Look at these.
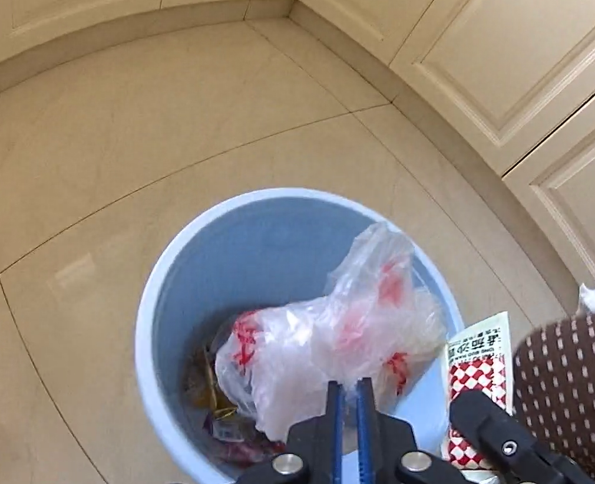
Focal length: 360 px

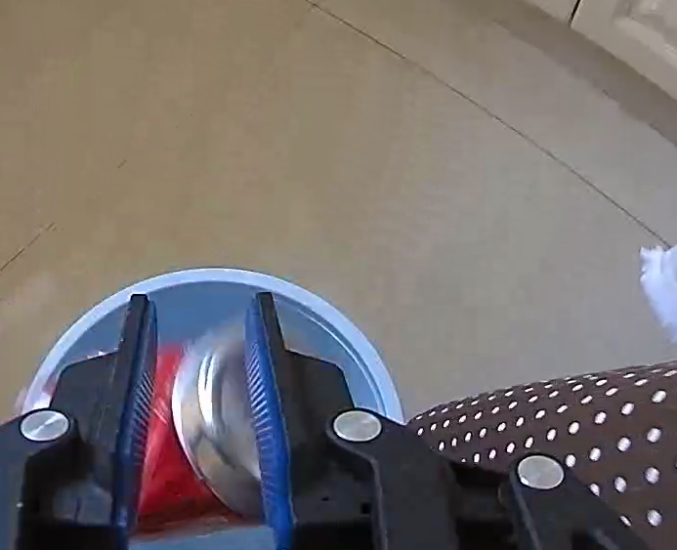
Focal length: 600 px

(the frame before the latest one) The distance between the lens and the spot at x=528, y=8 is 503 millimeters.
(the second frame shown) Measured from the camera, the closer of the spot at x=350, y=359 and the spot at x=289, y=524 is the spot at x=289, y=524.
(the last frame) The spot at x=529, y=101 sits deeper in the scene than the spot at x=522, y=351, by 131 millimeters.
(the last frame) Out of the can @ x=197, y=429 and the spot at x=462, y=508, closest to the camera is the spot at x=462, y=508.
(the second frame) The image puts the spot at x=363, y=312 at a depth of 664 millimeters.
